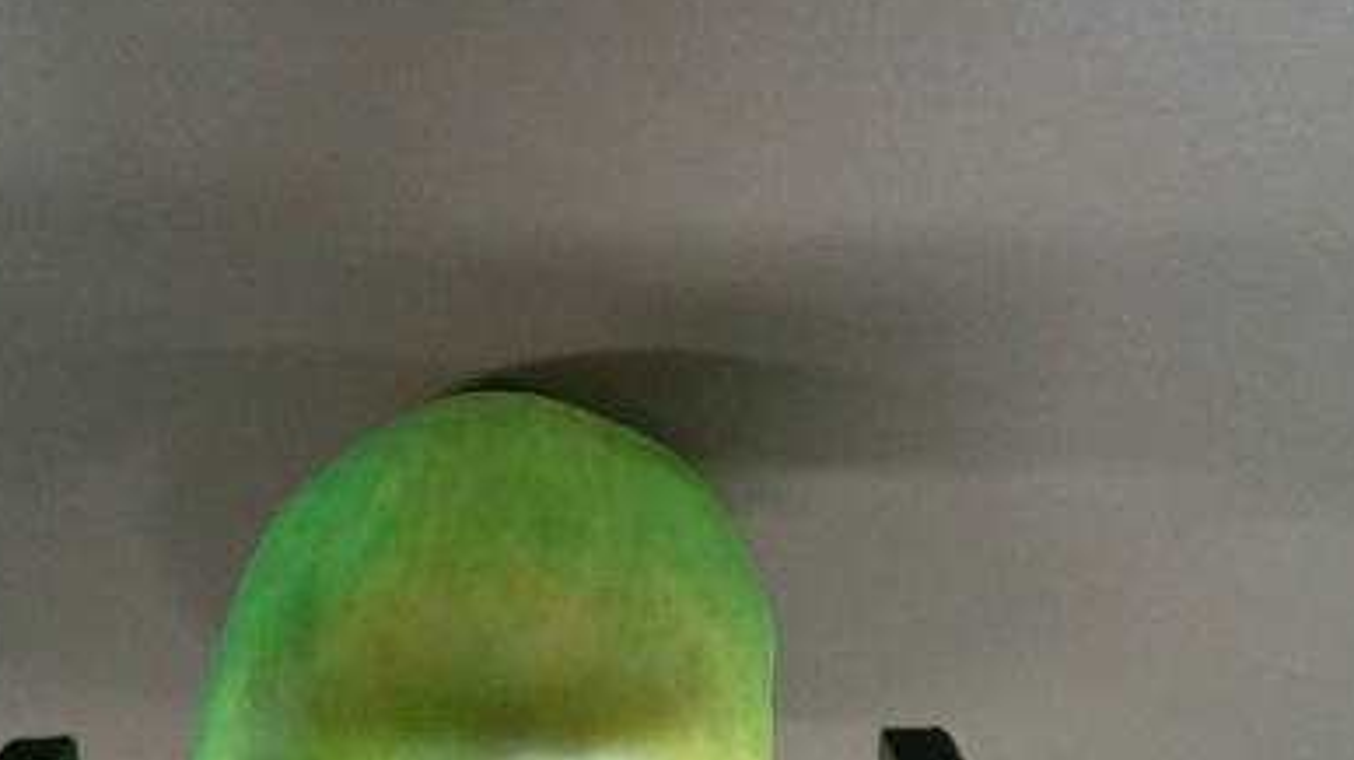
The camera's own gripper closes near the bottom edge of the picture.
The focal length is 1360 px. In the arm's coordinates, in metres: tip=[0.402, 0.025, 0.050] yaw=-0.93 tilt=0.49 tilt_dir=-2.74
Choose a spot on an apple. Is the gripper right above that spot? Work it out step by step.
Apple: pixel (484, 712)
Spot straight below the gripper: (482, 758)
Offset right in the image: about 0.002 m
Offset up in the image: about 0.014 m
Image right, in the arm's axes = (cos(yaw), sin(yaw)) = (cos(-0.93), sin(-0.93)) = (0.598, -0.802)
Image up, in the arm's axes = (-sin(yaw), cos(yaw)) = (0.802, 0.598)
Move = offset right * image right + offset up * image up = 0.002 * (0.598, -0.802) + 0.014 * (0.802, 0.598) = (0.012, 0.007) m
Target = tip + move = (0.402, 0.025) + (0.012, 0.007) = (0.414, 0.032) m
Length of the move = sqrt(0.012^2 + 0.007^2) = 0.014 m
Lined up (within 0.02 m)? 0.014 < 0.02, so yes
